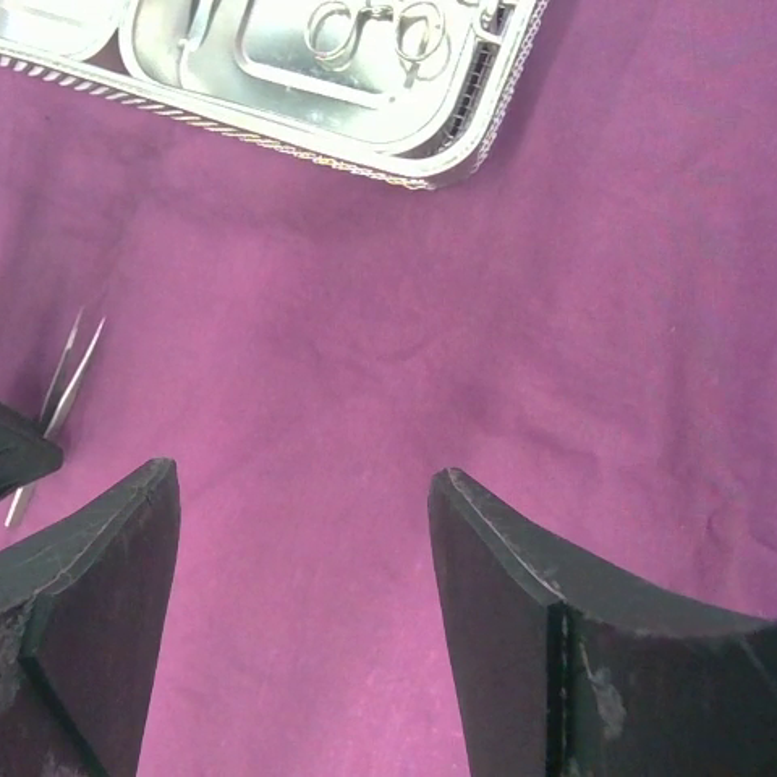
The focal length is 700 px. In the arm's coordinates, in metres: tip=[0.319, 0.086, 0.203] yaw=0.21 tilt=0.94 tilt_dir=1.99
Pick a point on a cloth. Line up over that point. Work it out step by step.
Cloth: at (669, 327)
Spot straight below the gripper: (416, 450)
Gap right in the picture ≈ 0.110 m
Gap up in the picture ≈ 0.054 m
Picture right, in the arm's axes = (cos(yaw), sin(yaw)) = (cos(0.21), sin(0.21)) = (0.978, 0.208)
Picture up, in the arm's axes = (-sin(yaw), cos(yaw)) = (-0.208, 0.978)
Move = gap right × picture right + gap up × picture up = 0.110 × (0.978, 0.208) + 0.054 × (-0.208, 0.978) = (0.096, 0.076) m
Target = tip + move = (0.319, 0.086) + (0.096, 0.076) = (0.415, 0.162) m
Length of the move = √(0.096² + 0.076²) = 0.122 m
Lined up before moving (within 0.02 m)? 0.122 ≥ 0.02, so no
